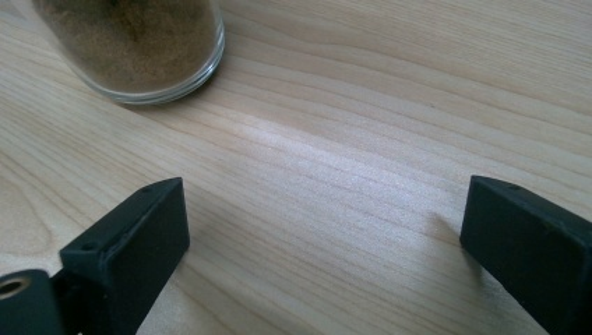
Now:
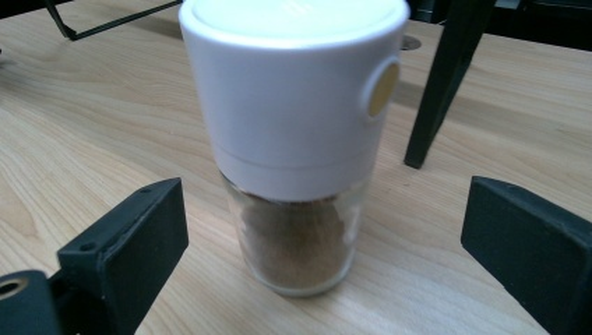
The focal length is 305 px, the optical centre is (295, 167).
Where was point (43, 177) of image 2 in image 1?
out of view
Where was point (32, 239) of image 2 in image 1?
out of view
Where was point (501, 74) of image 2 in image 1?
out of view
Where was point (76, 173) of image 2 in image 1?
out of view
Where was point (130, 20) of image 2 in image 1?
out of view
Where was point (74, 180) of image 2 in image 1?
out of view
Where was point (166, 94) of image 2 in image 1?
out of view
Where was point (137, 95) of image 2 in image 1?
out of view
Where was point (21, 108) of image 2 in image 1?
out of view
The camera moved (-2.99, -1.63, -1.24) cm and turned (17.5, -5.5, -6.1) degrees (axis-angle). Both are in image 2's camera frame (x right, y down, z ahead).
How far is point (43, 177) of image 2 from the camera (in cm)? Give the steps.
Match in image 1: out of view, so can't triangulate
Depth by eye ≈ 19.3 cm
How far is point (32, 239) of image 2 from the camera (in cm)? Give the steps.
Match in image 1: out of view, so can't triangulate
Depth by eye ≈ 16.1 cm
